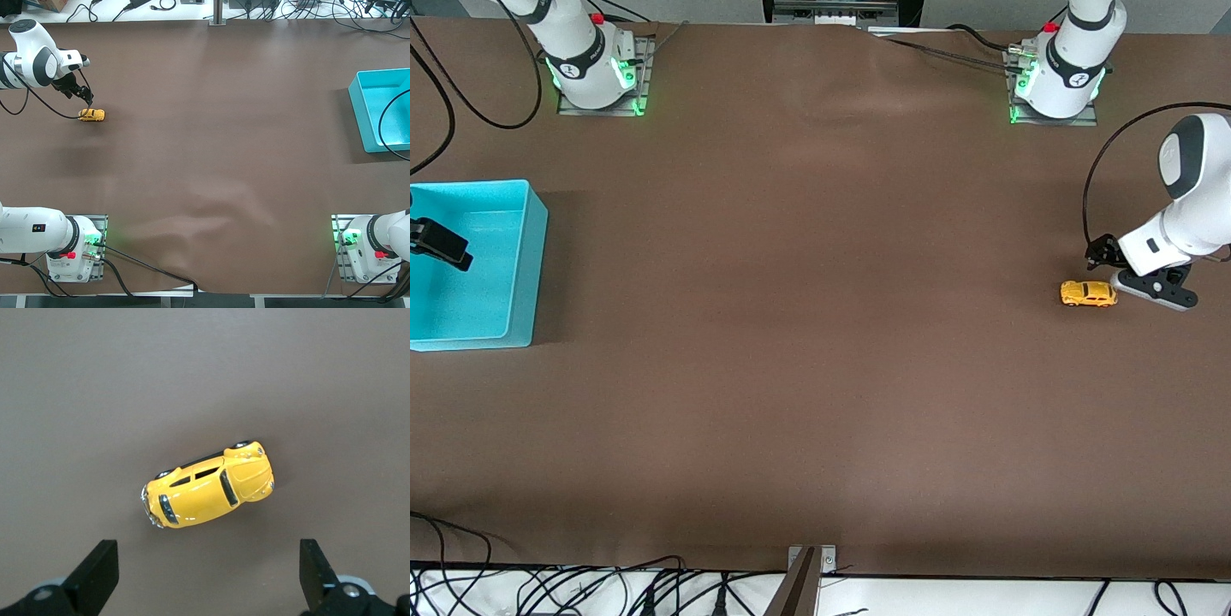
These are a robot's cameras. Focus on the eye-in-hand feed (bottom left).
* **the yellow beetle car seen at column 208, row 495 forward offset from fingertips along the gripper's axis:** 7.0cm
